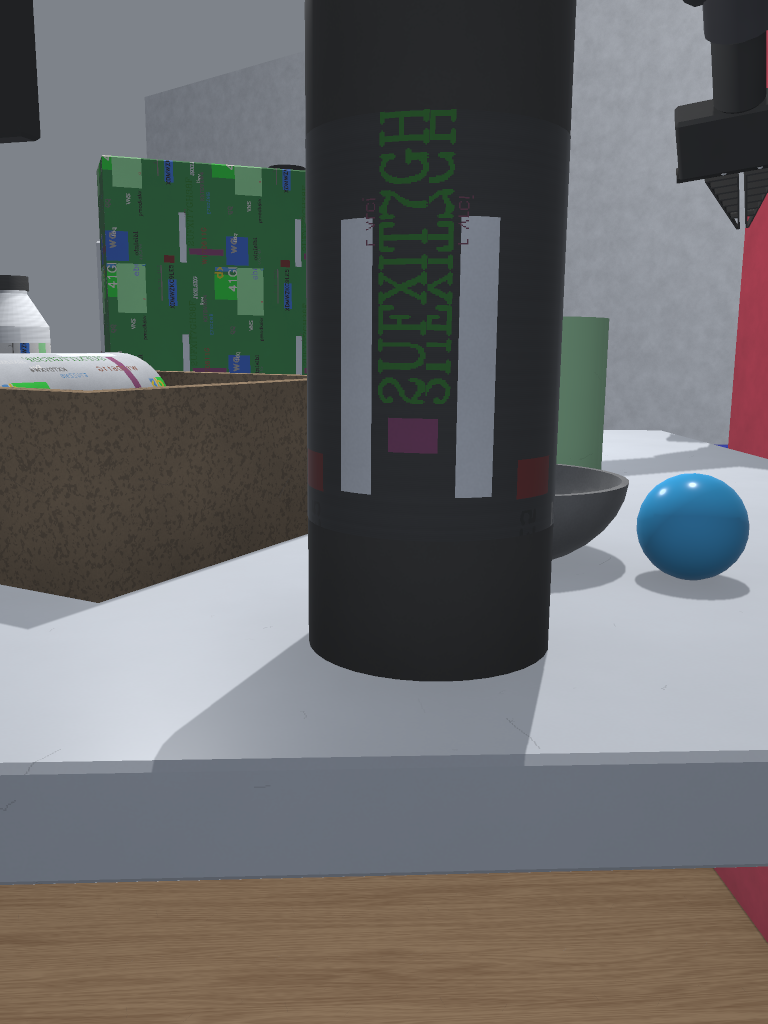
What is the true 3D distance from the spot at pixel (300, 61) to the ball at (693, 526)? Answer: 4.961m
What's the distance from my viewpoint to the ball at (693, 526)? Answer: 0.342m
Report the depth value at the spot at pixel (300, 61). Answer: 4.683m
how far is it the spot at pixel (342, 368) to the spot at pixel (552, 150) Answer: 0.080m
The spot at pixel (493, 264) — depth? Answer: 0.234m
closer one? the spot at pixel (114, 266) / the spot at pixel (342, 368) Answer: the spot at pixel (342, 368)
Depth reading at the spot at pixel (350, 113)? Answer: 0.233m
